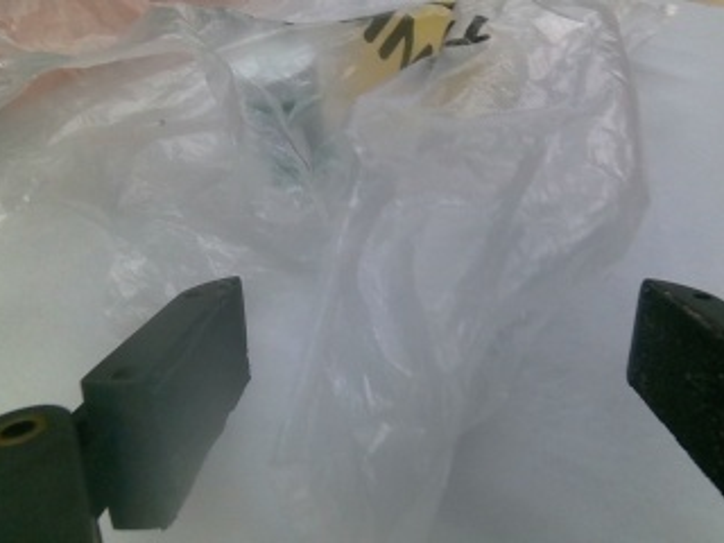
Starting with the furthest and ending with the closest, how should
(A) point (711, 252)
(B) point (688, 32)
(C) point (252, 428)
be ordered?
(B) point (688, 32) > (A) point (711, 252) > (C) point (252, 428)

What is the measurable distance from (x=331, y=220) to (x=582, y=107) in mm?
148

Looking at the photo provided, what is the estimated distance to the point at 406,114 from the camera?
0.260 meters

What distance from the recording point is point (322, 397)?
0.572 ft

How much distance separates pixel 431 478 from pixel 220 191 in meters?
0.164

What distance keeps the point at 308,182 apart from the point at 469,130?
8.6 cm

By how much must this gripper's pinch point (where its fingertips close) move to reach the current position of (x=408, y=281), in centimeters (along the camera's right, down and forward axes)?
(0.3, -0.2, 8.8)

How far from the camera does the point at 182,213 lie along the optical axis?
0.238 m

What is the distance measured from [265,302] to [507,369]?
0.099m

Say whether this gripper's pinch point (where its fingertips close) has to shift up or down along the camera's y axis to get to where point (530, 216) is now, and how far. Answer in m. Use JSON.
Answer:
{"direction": "up", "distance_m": 0.031}

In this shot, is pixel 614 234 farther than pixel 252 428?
Yes

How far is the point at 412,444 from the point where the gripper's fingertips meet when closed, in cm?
7.1

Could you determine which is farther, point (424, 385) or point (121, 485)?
point (424, 385)

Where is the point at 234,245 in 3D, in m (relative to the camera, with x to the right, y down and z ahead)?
(-0.057, -0.012, 0.223)

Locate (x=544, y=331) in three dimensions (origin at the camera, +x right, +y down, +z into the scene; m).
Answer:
(0.069, 0.023, 0.182)

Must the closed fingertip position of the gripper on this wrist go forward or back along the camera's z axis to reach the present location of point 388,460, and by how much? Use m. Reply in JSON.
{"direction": "forward", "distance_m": 0.047}

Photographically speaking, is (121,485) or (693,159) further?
(693,159)

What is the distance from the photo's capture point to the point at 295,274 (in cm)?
21.0

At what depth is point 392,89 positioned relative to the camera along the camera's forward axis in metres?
0.272

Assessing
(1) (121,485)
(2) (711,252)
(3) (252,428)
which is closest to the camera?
(1) (121,485)

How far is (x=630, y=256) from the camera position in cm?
19.9

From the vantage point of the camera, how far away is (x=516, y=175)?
227mm

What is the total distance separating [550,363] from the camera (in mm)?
174

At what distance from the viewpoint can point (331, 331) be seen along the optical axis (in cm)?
19.0

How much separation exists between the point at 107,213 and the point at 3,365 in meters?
0.080

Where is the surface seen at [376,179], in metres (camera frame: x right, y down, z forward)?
(0.007, -0.043, 0.234)
